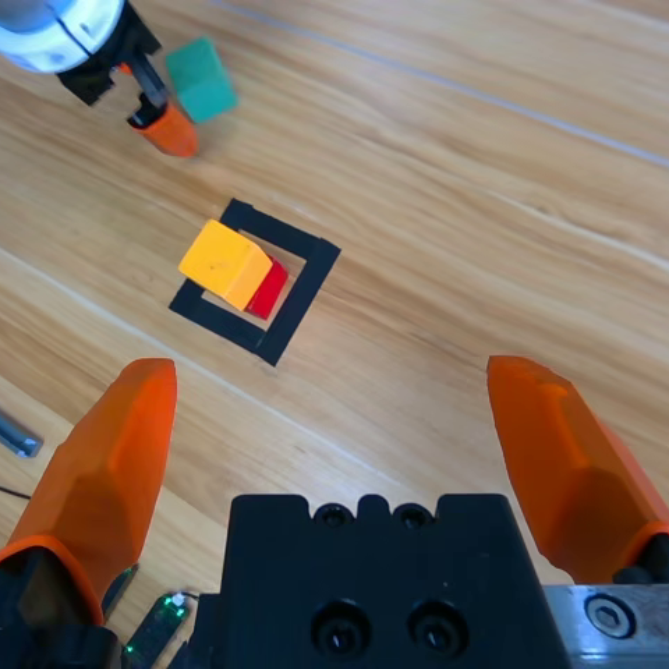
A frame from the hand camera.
[INFO] the green cube located at <201, 80> est. width (millimetres): 41
[INFO] the small matte yellow cube located at <222, 261> breadth (millimetres): 50
[INFO] farther object (the green cube located at <201, 80> | the small matte yellow cube located at <222, 261>): green cube
